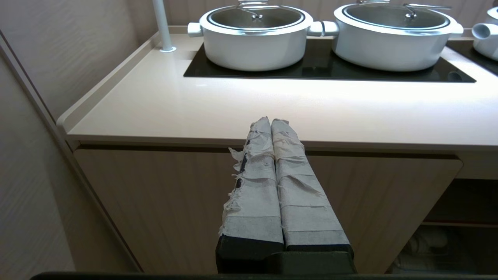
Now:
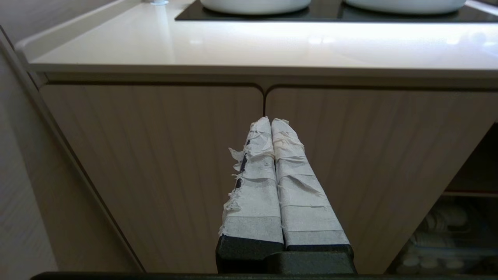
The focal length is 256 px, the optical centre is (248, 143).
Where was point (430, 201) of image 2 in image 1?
[405, 237]
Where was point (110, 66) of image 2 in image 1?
[134, 138]
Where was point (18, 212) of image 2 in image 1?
[52, 251]
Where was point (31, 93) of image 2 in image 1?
[64, 151]
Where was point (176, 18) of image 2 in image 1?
[184, 75]
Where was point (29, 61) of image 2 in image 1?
[67, 133]
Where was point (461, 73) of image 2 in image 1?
[422, 145]
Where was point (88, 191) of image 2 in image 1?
[106, 224]
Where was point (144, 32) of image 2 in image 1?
[158, 93]
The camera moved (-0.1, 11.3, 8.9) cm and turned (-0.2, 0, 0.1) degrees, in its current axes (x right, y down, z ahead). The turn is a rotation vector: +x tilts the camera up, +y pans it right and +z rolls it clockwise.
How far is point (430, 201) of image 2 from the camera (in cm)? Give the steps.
Match in image 1: (405, 237)
Lens distortion: small
With the camera's turn undone = (405, 237) rotated by (0.2, 0, -0.1) degrees = (405, 236)
Parallax in y = 236 − 201 = 35 px
Pixels from centre = 236 − 143 = 93 px
Depth = (focal length × move down − pixels from centre × move ahead) / parallax = (256 × 11.3 − 93 × 8.9) / 35 = (2892.8 − 827.7) / 35 = 2065.1 / 35 = 59.0 cm
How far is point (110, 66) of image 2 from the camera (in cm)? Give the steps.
Match in image 1: (134, 138)
Lens distortion: small
With the camera's turn undone = (134, 138) rotated by (0.2, 0, -0.1) degrees = (134, 137)
Parallax in y = 137 − 66 = 71 px
Pixels from centre = 137 − 143 = -6 px
Depth = (focal length × move down − pixels from centre × move ahead) / parallax = (256 × 11.3 − (-6) × 8.9) / 71 = (2892.8 − (-53.4)) / 71 = 2946.2 / 71 = 41.5 cm
